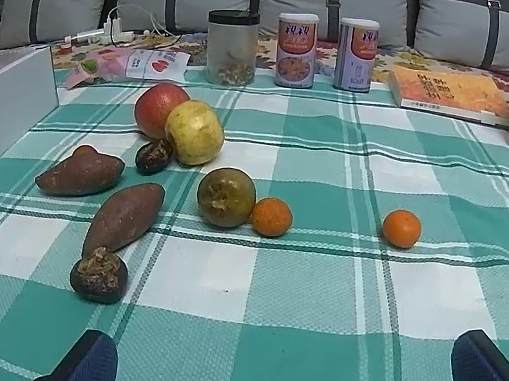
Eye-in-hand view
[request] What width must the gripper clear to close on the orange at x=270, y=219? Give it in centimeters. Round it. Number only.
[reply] 3
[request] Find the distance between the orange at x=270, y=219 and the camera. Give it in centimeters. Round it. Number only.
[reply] 31
